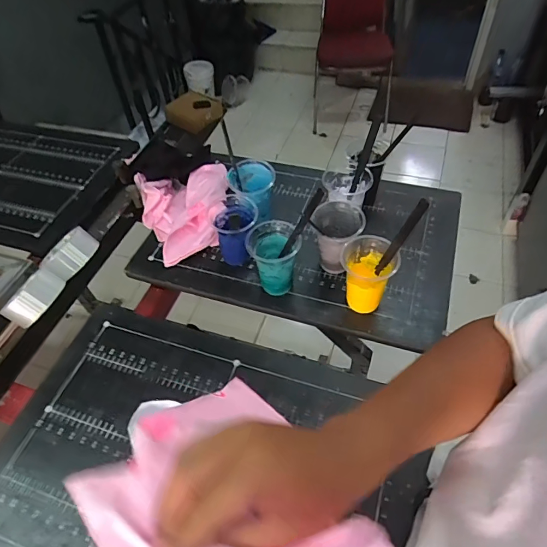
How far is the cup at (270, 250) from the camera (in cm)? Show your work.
Opposite edges: (272, 219), (272, 296)
Actual size ≈ 13.4 cm
Apparent size = 296 − 219 = 77 px
Focal length ≈ 410 px
Distance from the camera = focal length × actual size ÷ apparent size = 410 × 13.4 ÷ 77 = 71.4 cm
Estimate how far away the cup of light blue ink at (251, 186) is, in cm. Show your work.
Opposite edges: (259, 160), (259, 221)
Actual size ≈ 11.9 cm
Apparent size = 221 − 160 = 61 px
Distance from the camera = focal length × actual size ÷ apparent size = 410 × 11.9 ÷ 61 = 80.0 cm
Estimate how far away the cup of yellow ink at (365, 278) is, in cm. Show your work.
Opposite edges: (370, 235), (370, 313)
Actual size ≈ 12.8 cm
Apparent size = 313 − 235 = 78 px
Distance from the camera = focal length × actual size ÷ apparent size = 410 × 12.8 ÷ 78 = 67.3 cm
